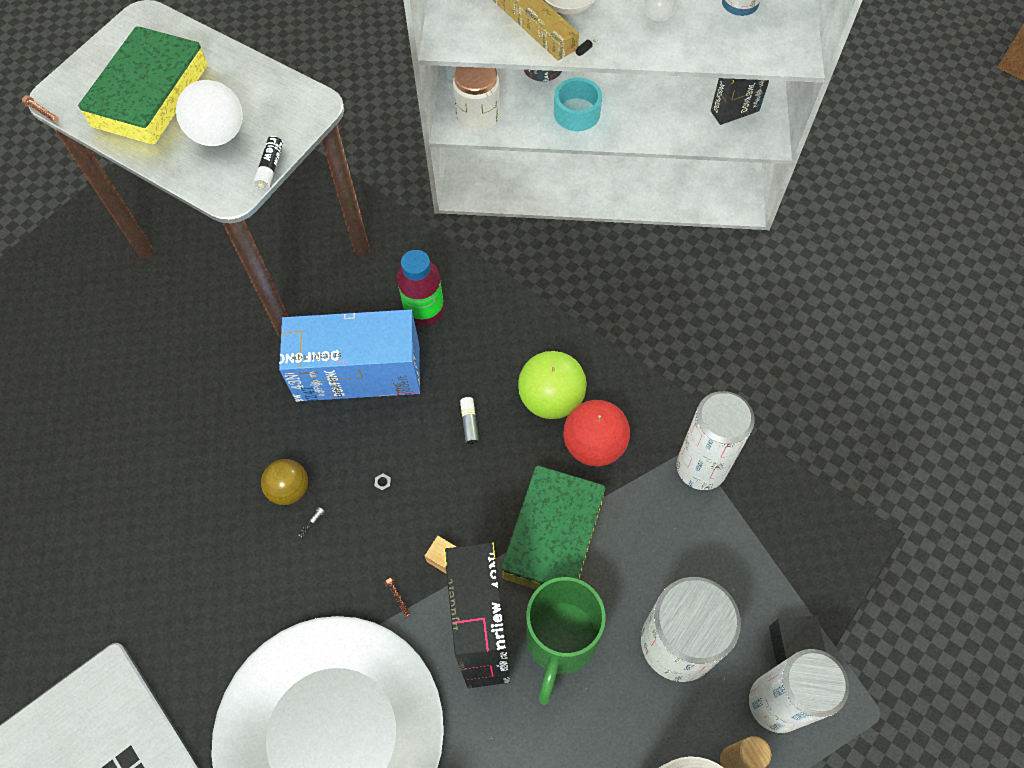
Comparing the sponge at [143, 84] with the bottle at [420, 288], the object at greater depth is the bottle.
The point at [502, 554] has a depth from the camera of 0.93 m.
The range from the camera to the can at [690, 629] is 0.78 m.
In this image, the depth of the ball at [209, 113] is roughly 0.80 m.
